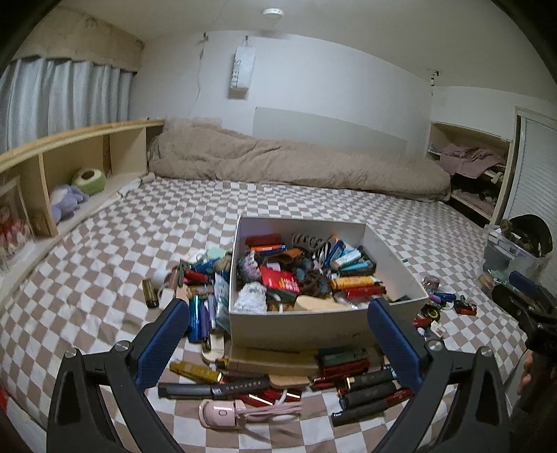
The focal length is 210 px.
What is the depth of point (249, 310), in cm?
27.1
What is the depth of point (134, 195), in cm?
71.9
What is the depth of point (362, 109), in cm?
119.4
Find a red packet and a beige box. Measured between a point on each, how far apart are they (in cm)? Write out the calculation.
Red packet: pixel (273, 279), depth ≈ 34.0 cm
Beige box: pixel (289, 331), depth ≈ 25.4 cm
Offset in the image plane ≈ 5.6 cm
Depth offset = 34.0 - 25.4 = 8.6 cm
Straight-line distance = sqrt(offset in the image plane^2 + depth offset^2) = sqrt(5.6^2 + 8.6^2) = 10.3 cm
